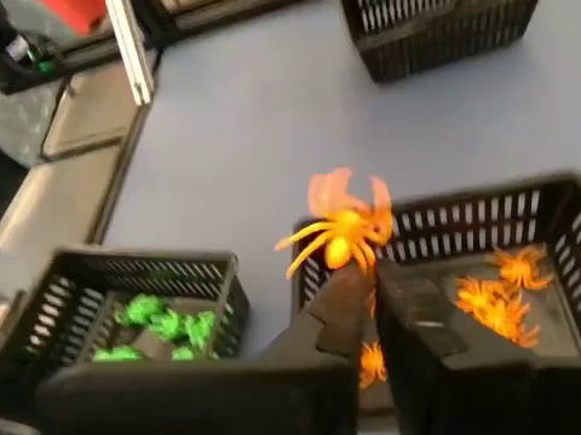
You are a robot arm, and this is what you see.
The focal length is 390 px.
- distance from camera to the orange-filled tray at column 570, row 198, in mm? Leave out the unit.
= 186
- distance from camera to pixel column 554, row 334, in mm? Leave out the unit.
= 193
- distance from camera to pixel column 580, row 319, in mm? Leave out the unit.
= 187
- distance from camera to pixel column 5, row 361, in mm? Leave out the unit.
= 260
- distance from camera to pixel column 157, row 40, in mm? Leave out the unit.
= 523
